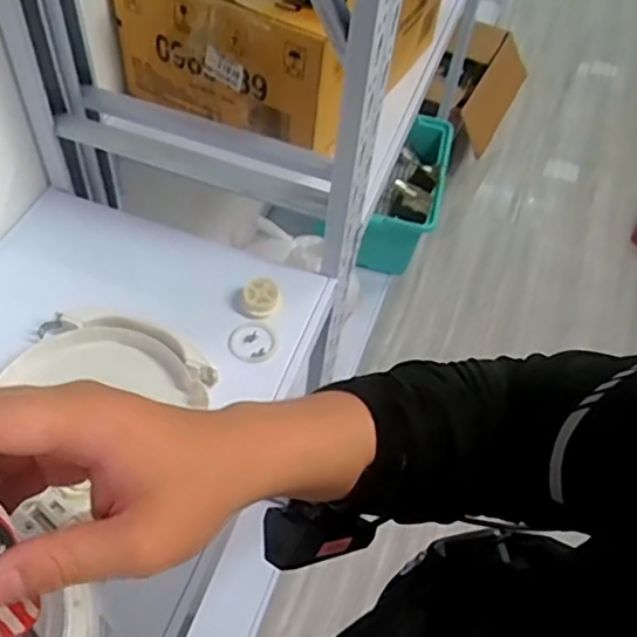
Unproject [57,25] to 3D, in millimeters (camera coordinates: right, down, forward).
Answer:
(-298, -335, 757)

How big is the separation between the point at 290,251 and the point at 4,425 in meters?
1.489

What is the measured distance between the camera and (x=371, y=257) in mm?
1926

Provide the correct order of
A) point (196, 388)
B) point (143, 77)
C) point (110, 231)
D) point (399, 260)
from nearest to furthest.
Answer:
point (196, 388) < point (110, 231) < point (143, 77) < point (399, 260)

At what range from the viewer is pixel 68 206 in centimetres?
85.3

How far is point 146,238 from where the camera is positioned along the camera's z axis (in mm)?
862

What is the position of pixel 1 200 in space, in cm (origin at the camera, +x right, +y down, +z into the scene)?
(-39.5, -14.7, 82.6)

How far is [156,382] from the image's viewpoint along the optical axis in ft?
2.392

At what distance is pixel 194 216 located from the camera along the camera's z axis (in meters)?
1.680

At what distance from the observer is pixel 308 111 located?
2.864ft

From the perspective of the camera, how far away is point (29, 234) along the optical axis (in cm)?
83.3

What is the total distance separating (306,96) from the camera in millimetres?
854

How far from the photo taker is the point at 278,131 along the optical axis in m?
0.917

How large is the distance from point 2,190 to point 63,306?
0.525 feet

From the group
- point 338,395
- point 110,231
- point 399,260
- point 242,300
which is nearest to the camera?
point 338,395

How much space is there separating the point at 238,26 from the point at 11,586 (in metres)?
0.737

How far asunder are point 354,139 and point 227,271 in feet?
0.847

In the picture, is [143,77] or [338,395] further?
[143,77]

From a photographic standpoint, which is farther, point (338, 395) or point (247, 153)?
point (247, 153)

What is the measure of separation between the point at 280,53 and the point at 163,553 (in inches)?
27.37

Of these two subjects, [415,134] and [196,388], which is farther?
[415,134]

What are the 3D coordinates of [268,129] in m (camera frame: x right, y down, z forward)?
(-0.069, -0.262, 0.922)
